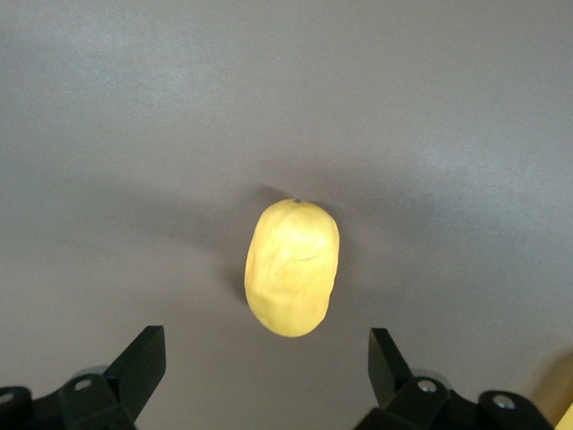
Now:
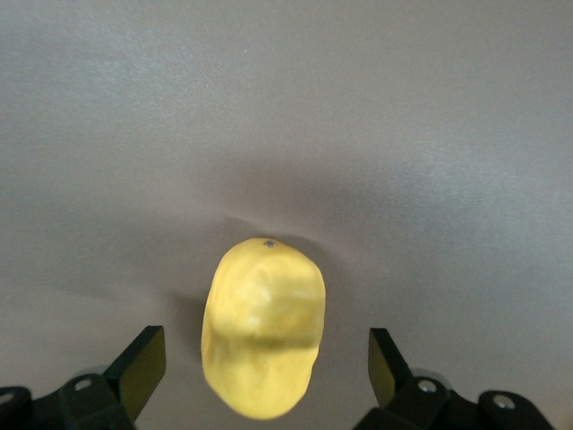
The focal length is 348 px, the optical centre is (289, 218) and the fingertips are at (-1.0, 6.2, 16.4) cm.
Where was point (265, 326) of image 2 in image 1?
[294, 258]
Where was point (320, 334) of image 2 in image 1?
[335, 268]
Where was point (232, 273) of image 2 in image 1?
[270, 221]
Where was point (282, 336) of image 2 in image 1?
[307, 267]
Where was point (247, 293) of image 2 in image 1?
[281, 234]
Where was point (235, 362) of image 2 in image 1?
[271, 287]
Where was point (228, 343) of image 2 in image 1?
[267, 271]
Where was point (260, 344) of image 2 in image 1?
[289, 274]
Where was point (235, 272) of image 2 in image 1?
[273, 220]
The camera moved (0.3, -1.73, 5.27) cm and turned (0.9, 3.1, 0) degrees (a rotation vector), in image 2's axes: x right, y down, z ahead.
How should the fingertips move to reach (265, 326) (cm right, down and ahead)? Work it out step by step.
Same point in image 1: (294, 258)
Lens distortion: small
Corrected for the turn = (294, 258) rotated by (-0.9, -3.1, 0) degrees = (275, 264)
Parallax in y = 264 - 326 = -62 px
Pixels from centre = 264 - 218 = 46 px
Depth = (focal length · move down - pixels from centre · move ahead) / parallax = (348 · (-1.73) - 46 · 5.27) / (-62) = (-602.04 - 242.42) / (-62) = -844.46 / (-62) = 13.6 cm
Right of the camera = (x - centre x) · depth / focal length = (265 - 289) · 13.6 / 348 = -0.9 cm
Down from the camera = (y - centre y) · depth / focal length = (326 - 218) · 13.6 / 348 = 4.2 cm
Offset = (right, down, depth) - fingertips = (-0.9, 4.2, 13.6) - (-1.0, 6.2, 16.4) = (0.1, -2.0, -2.8) cm
Between the fingers? no
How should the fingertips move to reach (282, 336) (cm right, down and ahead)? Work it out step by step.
Same point in image 1: (307, 267)
Lens distortion: small
Corrected for the turn = (307, 267) rotated by (-0.9, -3.1, 0) degrees = (288, 273)
Parallax in y = 273 - 336 = -63 px
Pixels from centre = 273 - 218 = 55 px
Depth = (focal length · move down - pixels from centre · move ahead) / parallax = (348 · (-1.73) - 55 · 5.27) / (-63) = (-602.04 - 289.85) / (-63) = -891.89 / (-63) = 14.2 cm
Right of the camera = (x - centre x) · depth / focal length = (282 - 289) · 14.2 / 348 = -0.3 cm
Down from the camera = (y - centre y) · depth / focal length = (336 - 218) · 14.2 / 348 = 4.8 cm
Offset = (right, down, depth) - fingertips = (-0.3, 4.8, 14.2) - (-1.0, 6.2, 16.4) = (0.7, -1.4, -2.2) cm
Between the fingers? maybe
